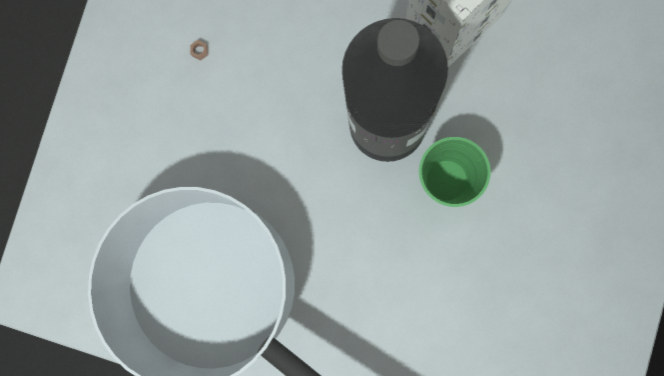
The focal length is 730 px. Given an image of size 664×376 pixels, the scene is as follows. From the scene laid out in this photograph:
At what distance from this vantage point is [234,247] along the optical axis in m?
0.830

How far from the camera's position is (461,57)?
845 mm

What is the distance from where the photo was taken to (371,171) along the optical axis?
835mm

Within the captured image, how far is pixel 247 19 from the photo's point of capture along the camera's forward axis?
0.863 m

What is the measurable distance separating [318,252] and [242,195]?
0.110 m

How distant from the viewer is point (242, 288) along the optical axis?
0.824 m

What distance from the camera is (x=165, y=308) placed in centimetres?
82.6

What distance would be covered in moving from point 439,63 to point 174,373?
426mm

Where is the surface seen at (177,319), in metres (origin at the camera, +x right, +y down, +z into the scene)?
(-0.177, 0.150, 0.824)

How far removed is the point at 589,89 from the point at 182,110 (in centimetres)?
46.8

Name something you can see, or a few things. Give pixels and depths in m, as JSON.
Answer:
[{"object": "pot", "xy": [201, 296], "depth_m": 0.826}, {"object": "bottle", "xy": [392, 86], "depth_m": 0.570}, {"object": "cup", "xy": [454, 171], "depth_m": 0.827}]

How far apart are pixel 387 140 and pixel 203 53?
0.279m

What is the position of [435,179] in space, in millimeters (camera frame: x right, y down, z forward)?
(117, -10, 827)

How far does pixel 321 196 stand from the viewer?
0.835m

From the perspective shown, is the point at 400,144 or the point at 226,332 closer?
the point at 400,144

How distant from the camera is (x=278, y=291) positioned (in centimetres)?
82.2

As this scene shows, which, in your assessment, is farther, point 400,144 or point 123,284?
point 123,284
